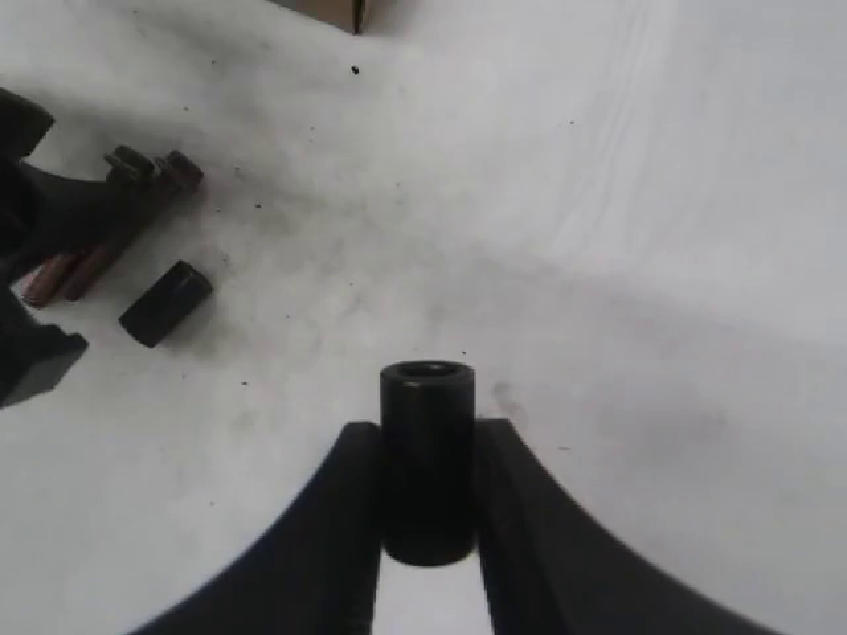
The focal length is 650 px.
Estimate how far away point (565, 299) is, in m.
0.284
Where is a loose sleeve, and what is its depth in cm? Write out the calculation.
Pixel: (166, 302)
Opposite edges: (133, 336), (200, 273)
Apparent span = √((200 - 133)² + (336 - 273)²) = 92 px
Real span ≈ 3.5 cm
Distance = focal length × real span / apparent span = 650 × 3.5 / 92 = 24.7 cm
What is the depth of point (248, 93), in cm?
28.1
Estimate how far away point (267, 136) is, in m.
0.280
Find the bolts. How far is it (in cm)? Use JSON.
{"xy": [178, 176], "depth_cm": 26.3}
